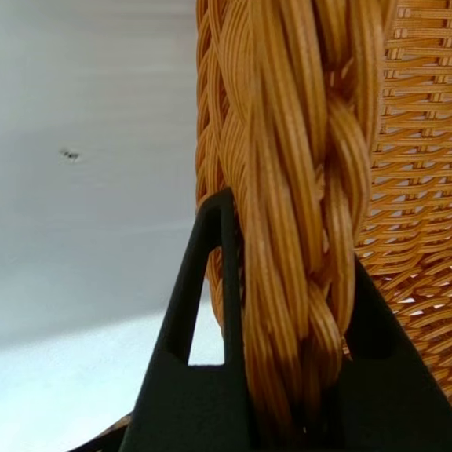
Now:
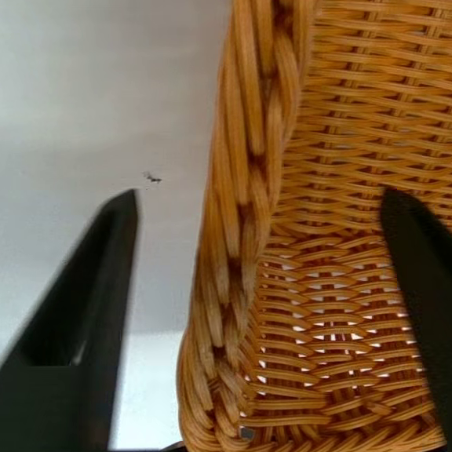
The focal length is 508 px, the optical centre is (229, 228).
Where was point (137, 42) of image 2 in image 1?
[32, 23]
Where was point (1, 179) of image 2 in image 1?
out of view
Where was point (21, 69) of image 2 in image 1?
out of view
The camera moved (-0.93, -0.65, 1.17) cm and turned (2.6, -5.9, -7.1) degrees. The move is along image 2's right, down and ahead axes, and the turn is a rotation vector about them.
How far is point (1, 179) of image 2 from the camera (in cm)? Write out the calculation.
Match in image 1: out of view, so can't triangulate
Depth ≈ 17.4 cm
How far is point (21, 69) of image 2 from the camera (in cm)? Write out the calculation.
Match in image 1: out of view, so can't triangulate
Depth ≈ 15.6 cm
